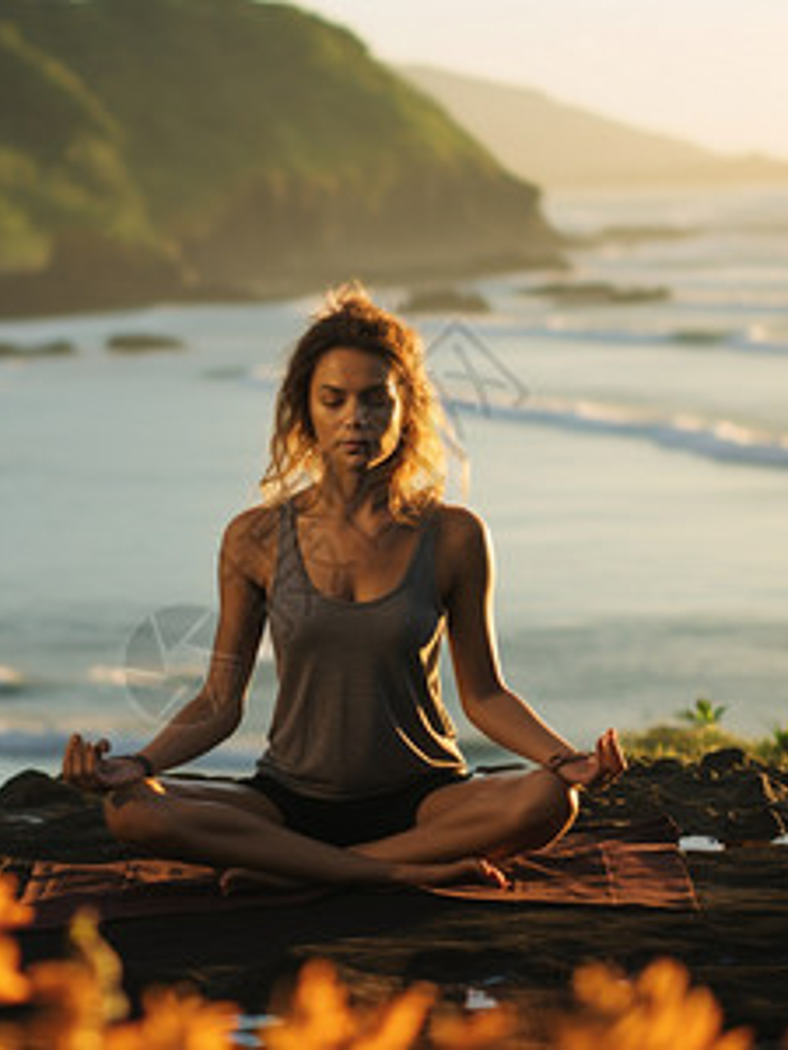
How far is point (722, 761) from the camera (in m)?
6.65
